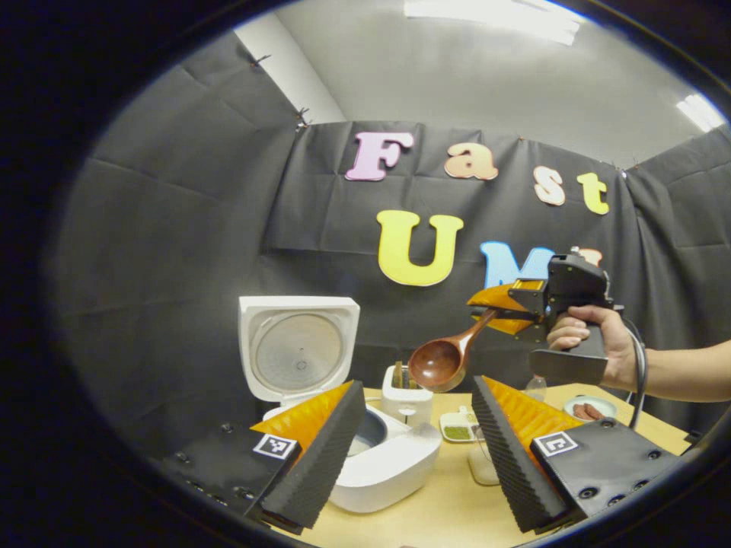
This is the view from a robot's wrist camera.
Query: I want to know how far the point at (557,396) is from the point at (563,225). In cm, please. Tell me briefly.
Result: About 94.1 centimetres apart.
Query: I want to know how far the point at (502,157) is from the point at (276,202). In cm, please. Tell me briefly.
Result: About 119.0 centimetres apart.
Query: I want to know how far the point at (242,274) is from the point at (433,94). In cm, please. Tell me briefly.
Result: About 262.8 centimetres apart.
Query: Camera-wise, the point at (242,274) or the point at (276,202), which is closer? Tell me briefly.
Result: the point at (242,274)
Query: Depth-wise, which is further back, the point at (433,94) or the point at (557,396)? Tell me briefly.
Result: It would be the point at (433,94).
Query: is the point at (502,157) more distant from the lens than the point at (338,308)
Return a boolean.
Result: True
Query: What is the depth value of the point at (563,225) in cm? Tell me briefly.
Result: That's 88.3 centimetres.
